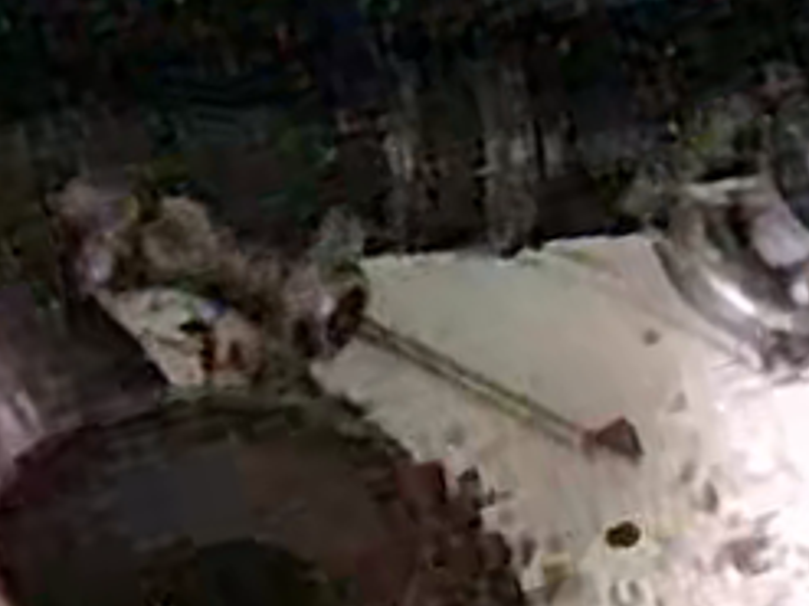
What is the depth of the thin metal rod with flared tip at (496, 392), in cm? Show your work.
Edge pixels: (357, 316), (641, 455)
Real span ≈ 11.8 cm
Apparent span = sqrt((641 - 357)^2 + (455 - 316)^2) = 316 px
Focal length ≈ 2310 px
Distance = focal length * real span / apparent span = 2310 * 11.8 / 316 = 86.3 cm
